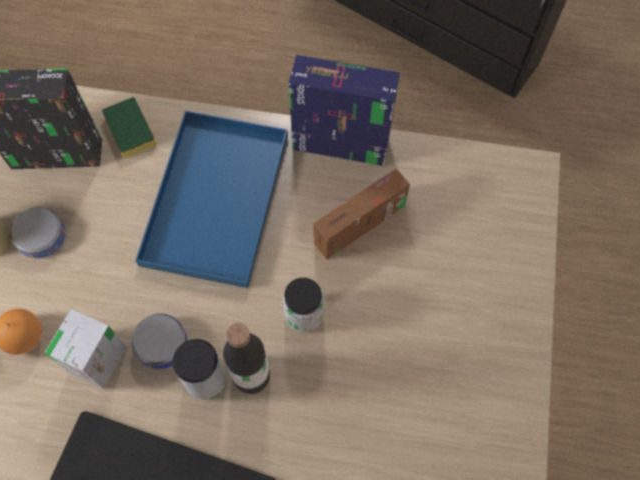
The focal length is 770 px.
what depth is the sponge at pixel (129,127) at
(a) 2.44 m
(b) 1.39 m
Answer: b
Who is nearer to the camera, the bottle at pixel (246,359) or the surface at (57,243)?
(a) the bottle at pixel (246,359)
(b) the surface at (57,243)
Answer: a
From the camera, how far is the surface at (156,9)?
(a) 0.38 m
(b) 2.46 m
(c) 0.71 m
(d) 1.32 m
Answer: b
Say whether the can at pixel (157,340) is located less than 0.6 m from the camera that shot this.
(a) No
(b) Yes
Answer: a
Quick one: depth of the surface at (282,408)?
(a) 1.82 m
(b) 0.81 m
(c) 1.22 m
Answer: c
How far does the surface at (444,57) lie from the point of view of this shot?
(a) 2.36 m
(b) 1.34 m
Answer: a
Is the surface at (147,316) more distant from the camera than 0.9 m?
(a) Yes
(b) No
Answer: a
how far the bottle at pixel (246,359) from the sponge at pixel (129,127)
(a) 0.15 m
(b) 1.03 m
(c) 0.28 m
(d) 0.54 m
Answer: d
